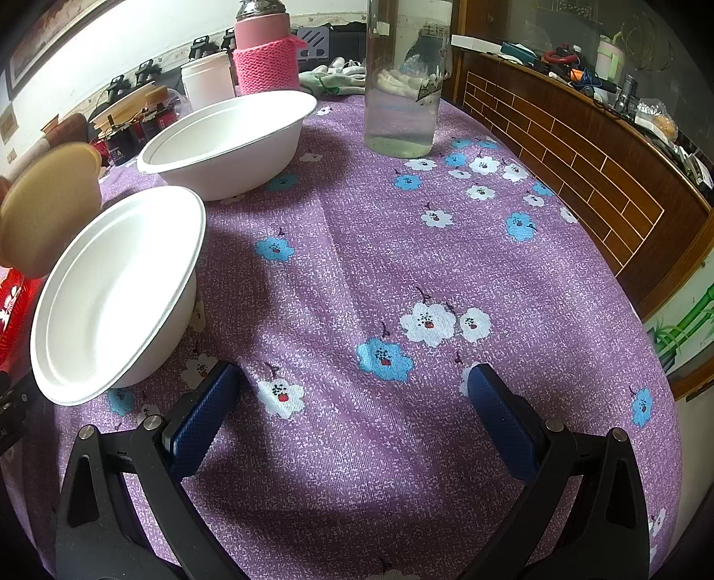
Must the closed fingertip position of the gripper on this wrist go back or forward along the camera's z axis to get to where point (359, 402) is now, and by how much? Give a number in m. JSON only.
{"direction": "back", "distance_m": 0.021}

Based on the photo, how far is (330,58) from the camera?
37.9 cm

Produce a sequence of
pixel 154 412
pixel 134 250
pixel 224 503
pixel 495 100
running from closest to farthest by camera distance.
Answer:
pixel 224 503 → pixel 154 412 → pixel 134 250 → pixel 495 100

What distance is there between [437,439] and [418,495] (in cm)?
2.5

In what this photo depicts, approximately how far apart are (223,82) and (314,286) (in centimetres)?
42.6

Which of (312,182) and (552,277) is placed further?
(312,182)

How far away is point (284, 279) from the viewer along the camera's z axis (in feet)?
0.477

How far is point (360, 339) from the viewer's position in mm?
126

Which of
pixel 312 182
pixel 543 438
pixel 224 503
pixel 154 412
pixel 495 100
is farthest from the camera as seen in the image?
pixel 495 100

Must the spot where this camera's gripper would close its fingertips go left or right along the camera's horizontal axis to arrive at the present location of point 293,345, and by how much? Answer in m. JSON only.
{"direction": "left", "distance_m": 0.029}

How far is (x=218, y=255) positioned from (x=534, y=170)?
92.9 centimetres

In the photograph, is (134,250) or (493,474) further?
(134,250)

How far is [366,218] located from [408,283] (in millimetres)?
56

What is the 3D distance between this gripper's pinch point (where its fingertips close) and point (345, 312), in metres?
0.028

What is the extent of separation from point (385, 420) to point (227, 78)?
50.7 centimetres

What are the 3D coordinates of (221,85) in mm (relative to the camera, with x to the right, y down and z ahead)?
(-216, -337, 315)

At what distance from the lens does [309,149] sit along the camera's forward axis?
0.232 meters

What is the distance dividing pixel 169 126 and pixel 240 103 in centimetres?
7.7

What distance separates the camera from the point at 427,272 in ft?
0.485

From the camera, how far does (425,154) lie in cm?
22.5

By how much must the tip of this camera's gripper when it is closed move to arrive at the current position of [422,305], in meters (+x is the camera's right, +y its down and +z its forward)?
(0.034, -0.030, 0.007)

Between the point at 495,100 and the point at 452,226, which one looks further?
the point at 495,100

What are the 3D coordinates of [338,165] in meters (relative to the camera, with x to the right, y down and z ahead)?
(-0.012, -0.106, 0.213)

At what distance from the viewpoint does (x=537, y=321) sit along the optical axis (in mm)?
125

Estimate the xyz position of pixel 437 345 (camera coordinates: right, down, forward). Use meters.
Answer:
(0.040, 0.025, 0.124)

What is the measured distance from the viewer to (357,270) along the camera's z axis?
0.149 m

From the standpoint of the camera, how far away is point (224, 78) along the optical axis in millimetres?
309
